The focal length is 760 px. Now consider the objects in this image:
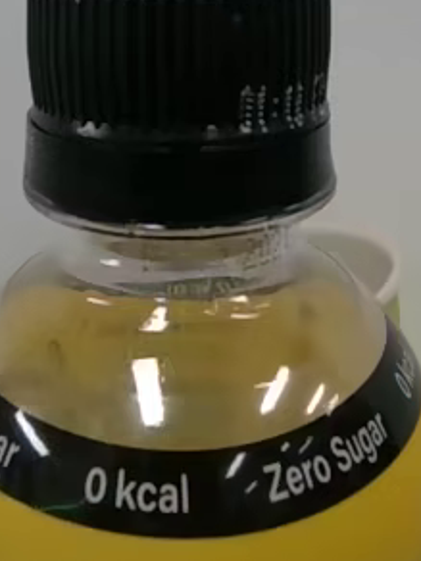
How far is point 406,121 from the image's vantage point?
42.4 centimetres

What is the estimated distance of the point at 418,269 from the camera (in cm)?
45.8

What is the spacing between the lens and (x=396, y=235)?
1.474 ft

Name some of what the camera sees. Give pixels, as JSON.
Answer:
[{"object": "yellow bottle", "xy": [187, 536]}]

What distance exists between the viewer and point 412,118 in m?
0.42

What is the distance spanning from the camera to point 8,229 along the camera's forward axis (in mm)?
437

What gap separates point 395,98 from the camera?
0.42 meters

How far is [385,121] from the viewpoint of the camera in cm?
42.3

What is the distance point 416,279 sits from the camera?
0.46 metres
